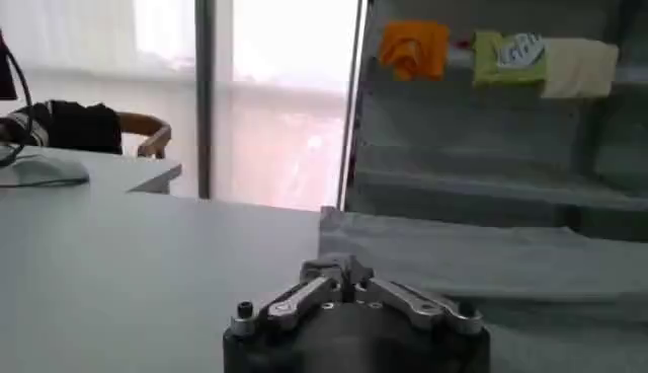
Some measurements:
- Of the two, point <448, 18> and the grey fabric @ <456, 253>, which one is farther back?
= point <448, 18>
- Distance from camera: which is greater, point <553, 133> or point <287, 135>?
= point <287, 135>
- Is point <384, 162> at a shallower depth than point <487, 153>?
= Yes
- how far the grey fabric @ <456, 253> from point <153, 81>
Answer in m.
= 1.63
- How far is point <69, 31> from me, looking through this camera in m?
= 1.54
- What distance is there between point <553, 133> and point <287, 135> in m?
= 1.10
- What distance separates point <153, 81> from the camera in m?
= 1.57
